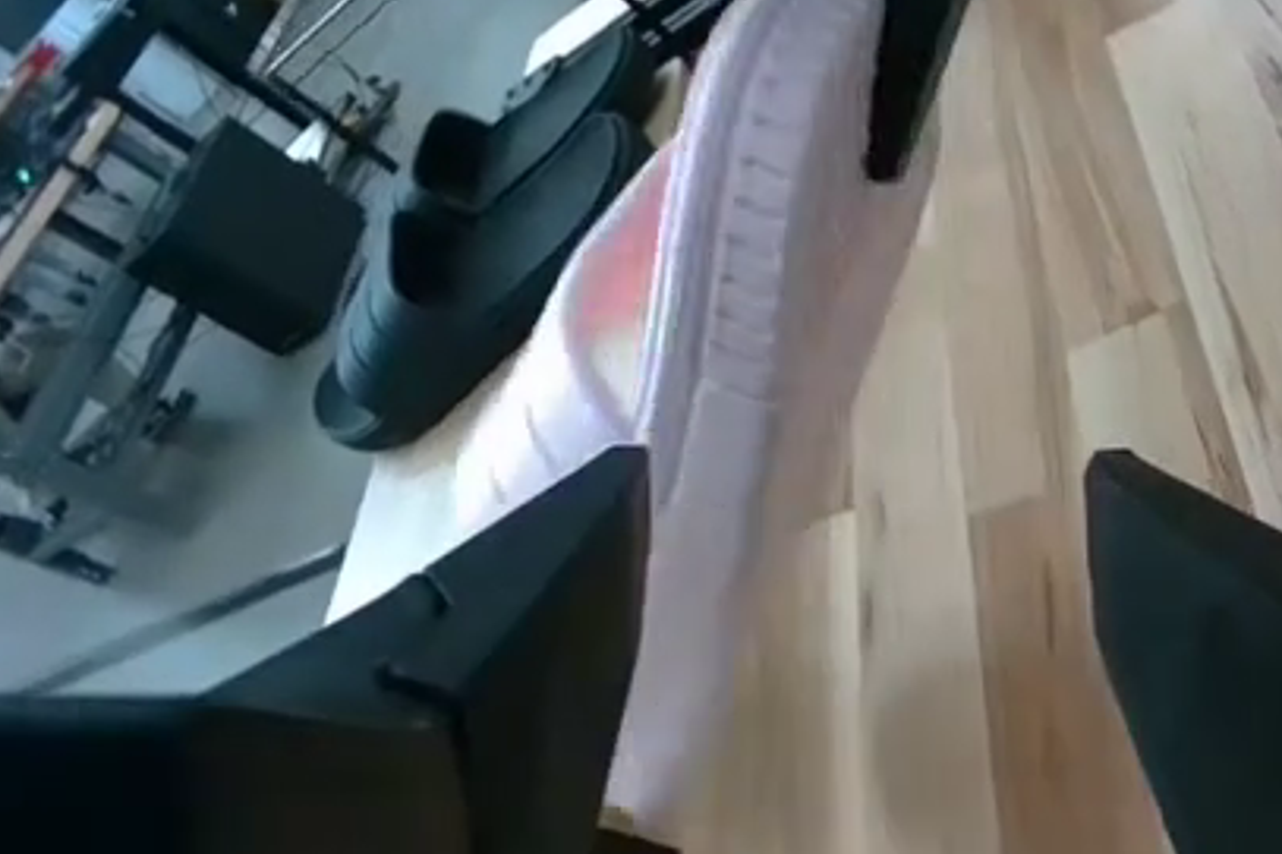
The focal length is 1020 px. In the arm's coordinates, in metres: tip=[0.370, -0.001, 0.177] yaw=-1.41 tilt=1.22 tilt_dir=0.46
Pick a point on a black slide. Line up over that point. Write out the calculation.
Black slide: at (458, 282)
Where the gripper would land: right of the image
Error right in the image ≈ -0.306 m
Error up in the image ≈ 0.310 m
Image right, in the arm's axes = (cos(yaw), sin(yaw)) = (cos(-1.41), sin(-1.41)) = (0.160, -0.987)
Image up, in the arm's axes = (-sin(yaw), cos(yaw)) = (0.987, 0.160)
Move = error right × image right + error up × image up = -0.306 × (0.160, -0.987) + 0.310 × (0.987, 0.160) = (0.257, 0.352) m
New position = tip + move = (0.370, -0.001) + (0.257, 0.352) = (0.627, 0.351) m
Length of the move = √(0.257² + 0.352²) = 0.436 m
Already lined up (within 0.02 m)? 0.436 ≥ 0.02, so no
